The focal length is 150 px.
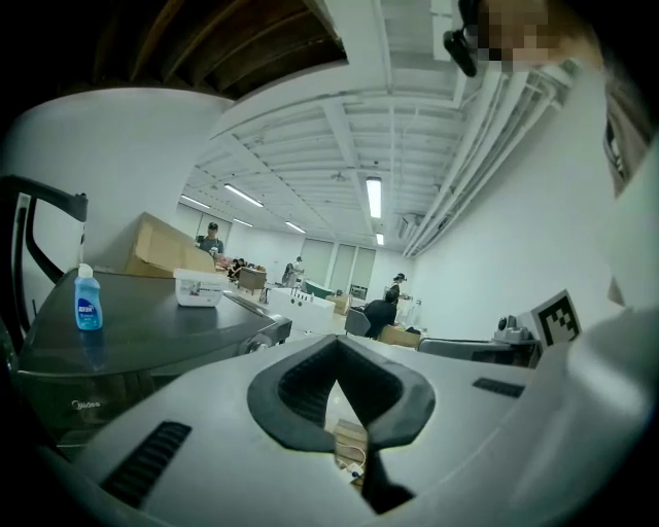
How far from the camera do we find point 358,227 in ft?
14.855

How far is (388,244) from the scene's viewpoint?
438.1 centimetres

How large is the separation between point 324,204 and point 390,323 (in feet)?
9.796

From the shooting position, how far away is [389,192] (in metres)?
2.384

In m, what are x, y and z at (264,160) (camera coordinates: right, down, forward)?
(-1.192, -1.777, 2.300)

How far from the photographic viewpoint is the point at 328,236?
15.744ft

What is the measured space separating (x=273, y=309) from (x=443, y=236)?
13.113 feet

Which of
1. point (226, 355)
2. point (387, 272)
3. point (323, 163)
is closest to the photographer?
point (226, 355)

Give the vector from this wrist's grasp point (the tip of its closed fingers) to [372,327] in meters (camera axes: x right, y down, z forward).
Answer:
(0.617, 0.991, 2.192)

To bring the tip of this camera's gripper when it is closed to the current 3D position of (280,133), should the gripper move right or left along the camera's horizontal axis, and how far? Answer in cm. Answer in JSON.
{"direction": "left", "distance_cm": 68.9}

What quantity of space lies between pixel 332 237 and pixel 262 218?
2.405 meters

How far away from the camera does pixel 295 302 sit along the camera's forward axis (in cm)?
326.0

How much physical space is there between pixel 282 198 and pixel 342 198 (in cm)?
163.1

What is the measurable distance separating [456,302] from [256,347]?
2352 millimetres

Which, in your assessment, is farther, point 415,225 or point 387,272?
point 387,272

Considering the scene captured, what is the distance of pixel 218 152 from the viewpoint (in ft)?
6.972

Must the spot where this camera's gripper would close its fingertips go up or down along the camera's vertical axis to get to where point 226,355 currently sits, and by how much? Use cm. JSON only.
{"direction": "down", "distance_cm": 14.7}

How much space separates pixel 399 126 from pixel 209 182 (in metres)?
4.624

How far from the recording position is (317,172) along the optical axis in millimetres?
2428

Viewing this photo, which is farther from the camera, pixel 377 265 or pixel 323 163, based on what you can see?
pixel 377 265

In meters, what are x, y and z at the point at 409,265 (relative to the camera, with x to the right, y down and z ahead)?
(2.286, 0.099, 4.359)

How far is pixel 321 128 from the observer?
4.858 feet

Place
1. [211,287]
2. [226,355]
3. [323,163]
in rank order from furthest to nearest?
[323,163] → [211,287] → [226,355]

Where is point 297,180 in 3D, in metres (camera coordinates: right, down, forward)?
(-0.704, -1.614, 2.842)

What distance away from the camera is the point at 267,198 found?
391.8 cm

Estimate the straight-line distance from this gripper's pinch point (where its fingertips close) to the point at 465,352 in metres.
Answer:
0.126
